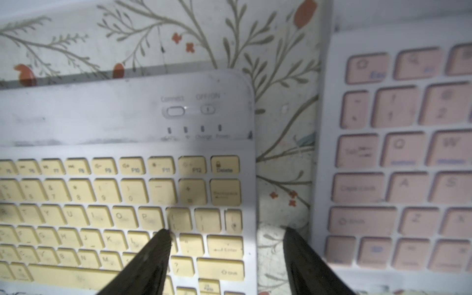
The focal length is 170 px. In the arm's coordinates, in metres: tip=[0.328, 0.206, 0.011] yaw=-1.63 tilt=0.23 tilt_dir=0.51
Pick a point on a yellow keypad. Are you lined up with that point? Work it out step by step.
Yellow keypad: at (131, 165)
Spot straight below the gripper: (229, 239)
Gap right in the picture ≈ -0.053 m
Gap up in the picture ≈ 0.041 m
Picture right, in the arm's axes = (cos(yaw), sin(yaw)) = (cos(-1.63), sin(-1.63)) = (-0.059, -0.998)
Picture up, in the arm's axes = (-sin(yaw), cos(yaw)) = (0.998, -0.059)
Move = gap right × picture right + gap up × picture up = -0.053 × (-0.059, -0.998) + 0.041 × (0.998, -0.059) = (0.044, 0.050) m
New position = tip + move = (0.328, 0.206) + (0.044, 0.050) = (0.372, 0.256) m
Length of the move = √(0.044² + 0.050²) = 0.067 m
Lined up (within 0.02 m)? 0.067 ≥ 0.02, so no
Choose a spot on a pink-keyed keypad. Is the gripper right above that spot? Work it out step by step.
Pink-keyed keypad: at (400, 220)
Spot straight below the gripper: (229, 239)
Gap right in the picture ≈ 0.081 m
Gap up in the picture ≈ 0.022 m
Picture right, in the arm's axes = (cos(yaw), sin(yaw)) = (cos(-1.63), sin(-1.63)) = (-0.059, -0.998)
Picture up, in the arm's axes = (-sin(yaw), cos(yaw)) = (0.998, -0.059)
Move = gap right × picture right + gap up × picture up = 0.081 × (-0.059, -0.998) + 0.022 × (0.998, -0.059) = (0.017, -0.082) m
New position = tip + move = (0.328, 0.206) + (0.017, -0.082) = (0.345, 0.124) m
Length of the move = √(0.017² + (-0.082)²) = 0.084 m
Lined up (within 0.02 m)? 0.084 ≥ 0.02, so no
